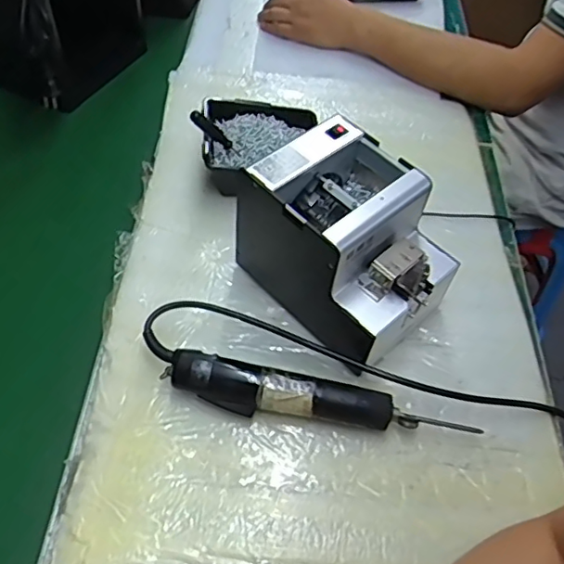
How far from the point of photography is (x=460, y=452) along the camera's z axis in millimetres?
522

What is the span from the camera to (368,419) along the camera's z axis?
51.5cm

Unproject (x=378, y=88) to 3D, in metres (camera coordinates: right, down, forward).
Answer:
(0.138, -0.276, 0.830)

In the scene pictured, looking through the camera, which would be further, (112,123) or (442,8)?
(442,8)

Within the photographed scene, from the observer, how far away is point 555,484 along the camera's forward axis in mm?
509

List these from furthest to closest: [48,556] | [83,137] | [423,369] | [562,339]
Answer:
[562,339] → [83,137] → [423,369] → [48,556]

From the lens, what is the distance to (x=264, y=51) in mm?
883

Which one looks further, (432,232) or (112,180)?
(112,180)

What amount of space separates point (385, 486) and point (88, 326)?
0.406 metres

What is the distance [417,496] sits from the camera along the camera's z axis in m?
0.495

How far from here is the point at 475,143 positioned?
778mm

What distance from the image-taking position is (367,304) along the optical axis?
0.529 metres

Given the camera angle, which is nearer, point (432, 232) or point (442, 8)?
point (432, 232)

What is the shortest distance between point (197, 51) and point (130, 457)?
0.625m

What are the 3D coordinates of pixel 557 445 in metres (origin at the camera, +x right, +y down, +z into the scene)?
(0.250, 0.149, 0.530)

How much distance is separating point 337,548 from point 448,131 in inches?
21.63

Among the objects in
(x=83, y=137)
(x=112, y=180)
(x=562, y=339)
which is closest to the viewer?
(x=112, y=180)

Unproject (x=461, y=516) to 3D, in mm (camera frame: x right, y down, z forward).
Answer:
(150, 196, 488)

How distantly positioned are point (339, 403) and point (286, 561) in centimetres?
13.4

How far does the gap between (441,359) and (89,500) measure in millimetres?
346

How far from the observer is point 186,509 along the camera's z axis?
477 mm

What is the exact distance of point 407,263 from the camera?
0.523 m

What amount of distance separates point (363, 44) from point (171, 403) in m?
0.629
